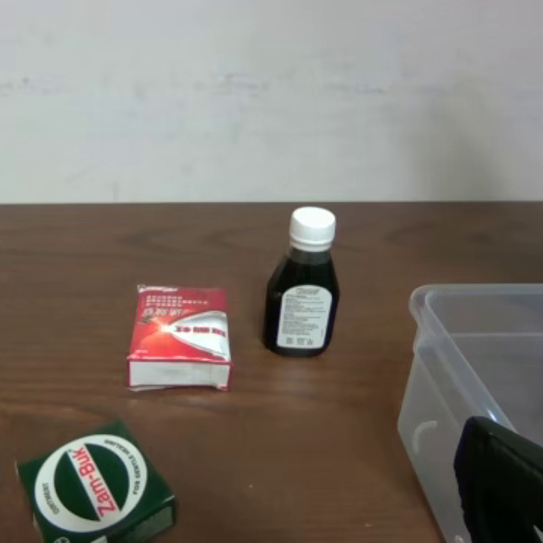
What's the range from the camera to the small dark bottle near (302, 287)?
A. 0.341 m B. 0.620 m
A. 0.341 m
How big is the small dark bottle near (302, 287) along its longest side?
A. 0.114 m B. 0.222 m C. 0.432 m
A. 0.114 m
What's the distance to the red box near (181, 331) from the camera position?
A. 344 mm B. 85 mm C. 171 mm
A. 344 mm
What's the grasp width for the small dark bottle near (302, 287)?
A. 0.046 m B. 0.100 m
A. 0.046 m
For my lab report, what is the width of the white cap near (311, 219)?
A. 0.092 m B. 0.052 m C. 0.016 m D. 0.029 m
D. 0.029 m
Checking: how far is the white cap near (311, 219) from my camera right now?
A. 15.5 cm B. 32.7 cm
B. 32.7 cm
